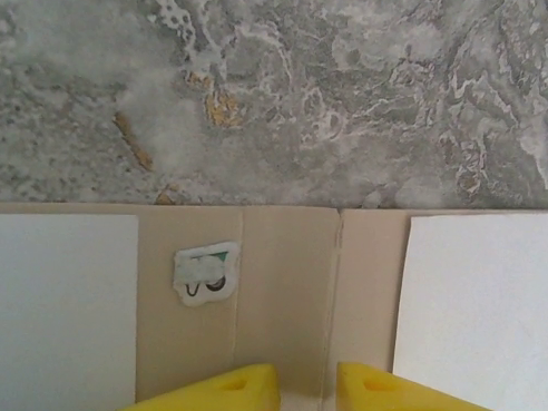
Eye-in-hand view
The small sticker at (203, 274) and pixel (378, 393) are 3.8 cm apart.
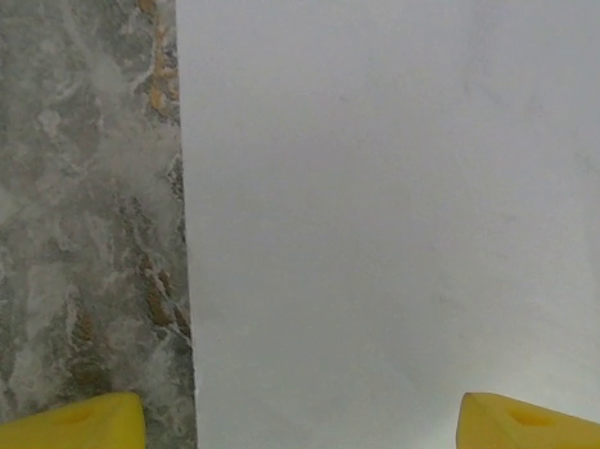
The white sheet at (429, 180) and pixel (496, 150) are 1.7 cm apart.
